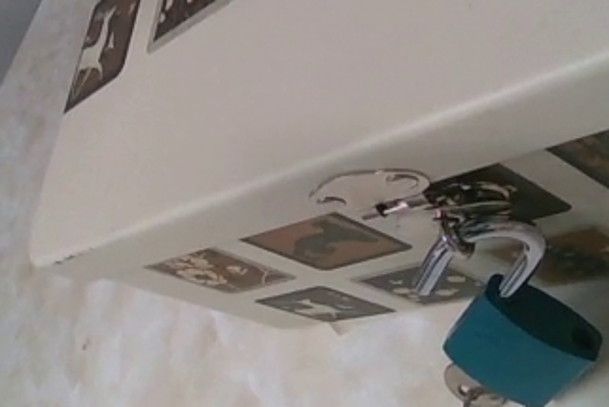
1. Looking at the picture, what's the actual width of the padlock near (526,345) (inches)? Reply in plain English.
The width of the padlock near (526,345) is 1.0 inches.
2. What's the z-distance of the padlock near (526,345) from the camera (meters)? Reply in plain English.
The camera sees the padlock near (526,345) at a depth of 0.142 meters.
